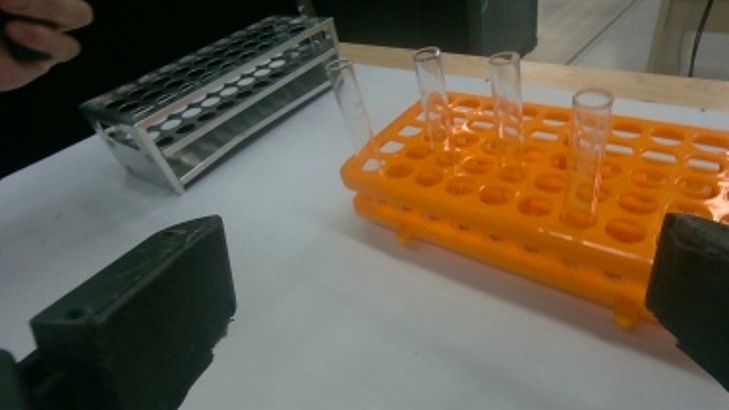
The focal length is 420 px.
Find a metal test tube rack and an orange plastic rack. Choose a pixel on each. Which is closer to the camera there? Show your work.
Metal test tube rack: pixel (173, 120), depth ≈ 37.3 cm
Orange plastic rack: pixel (724, 176), depth ≈ 21.7 cm
Depths: 21.7 < 37.3
Closer to the camera: orange plastic rack
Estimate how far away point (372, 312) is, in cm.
25.1
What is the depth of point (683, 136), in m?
0.250
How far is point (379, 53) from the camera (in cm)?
62.1
